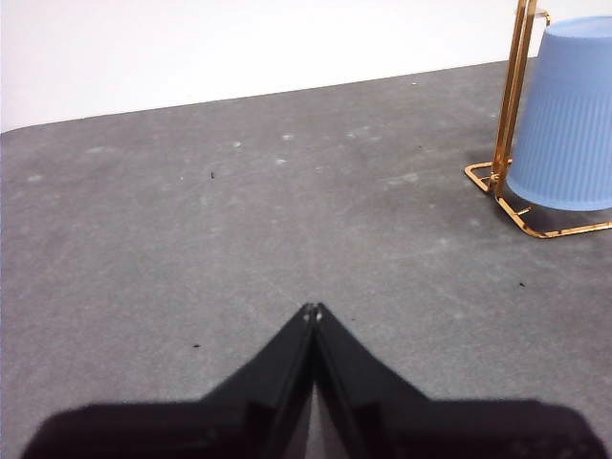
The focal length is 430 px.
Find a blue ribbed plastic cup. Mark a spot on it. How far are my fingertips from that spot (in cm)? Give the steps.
Where the fingertips would meet: at (312, 317), depth ≈ 13.3 cm
Blue ribbed plastic cup: at (561, 155), depth ≈ 27.9 cm
Ahead = object depth - fingertip depth = 27.9 - 13.3 = 14.6 cm
Right of the fingertips ≈ 15.9 cm
Down from the fingertips ≈ -7.5 cm
Distance = √(ahead² + right² + down²) = √(14.6² + 15.9² + (-7.5)²) = 22.9 cm
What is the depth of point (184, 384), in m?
0.250
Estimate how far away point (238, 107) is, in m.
0.655
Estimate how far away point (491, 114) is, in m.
0.544
